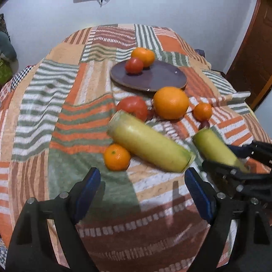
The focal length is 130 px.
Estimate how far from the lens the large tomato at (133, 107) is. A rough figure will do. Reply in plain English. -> The camera is 7 in from the large tomato at (133, 107).
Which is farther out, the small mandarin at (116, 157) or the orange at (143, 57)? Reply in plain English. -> That would be the orange.
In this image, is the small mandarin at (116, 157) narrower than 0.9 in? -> no
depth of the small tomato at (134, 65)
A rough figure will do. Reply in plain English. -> Its depth is about 11 in.
